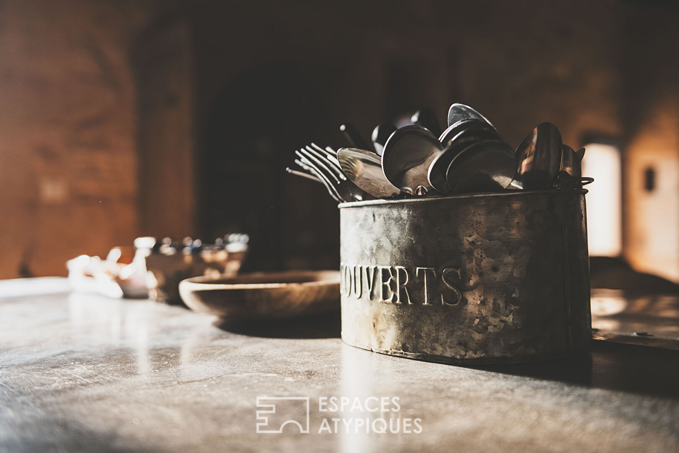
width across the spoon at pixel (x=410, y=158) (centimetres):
4
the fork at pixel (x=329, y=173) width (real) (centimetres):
2
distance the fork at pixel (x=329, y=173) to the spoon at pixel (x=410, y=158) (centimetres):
10
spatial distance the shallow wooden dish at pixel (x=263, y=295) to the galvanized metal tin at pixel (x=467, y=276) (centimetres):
22
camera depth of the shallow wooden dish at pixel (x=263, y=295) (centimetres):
62
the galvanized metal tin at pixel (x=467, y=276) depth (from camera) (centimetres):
48
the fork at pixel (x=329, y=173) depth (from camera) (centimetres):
58
